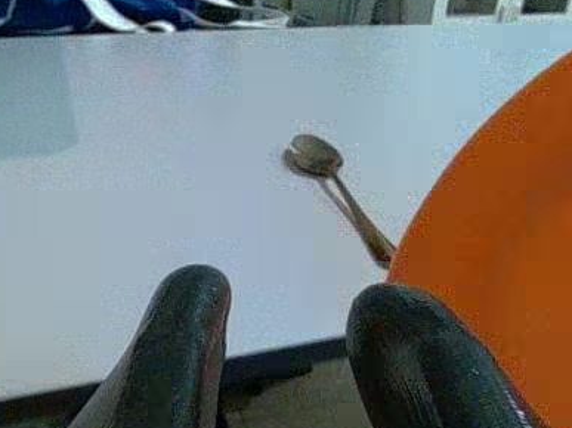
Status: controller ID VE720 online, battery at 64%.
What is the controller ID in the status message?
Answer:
The controller ID is VE720.
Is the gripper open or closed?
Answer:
It is open.
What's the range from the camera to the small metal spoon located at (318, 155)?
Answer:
45.6 cm.
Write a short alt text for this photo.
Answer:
Robot gripper above a spoon and orange dish
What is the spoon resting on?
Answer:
The spoon is resting on a white table.
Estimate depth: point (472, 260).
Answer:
Somewhere near 19.8 cm.
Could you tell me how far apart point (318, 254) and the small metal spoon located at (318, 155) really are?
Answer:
My estimate is 12.4 cm.
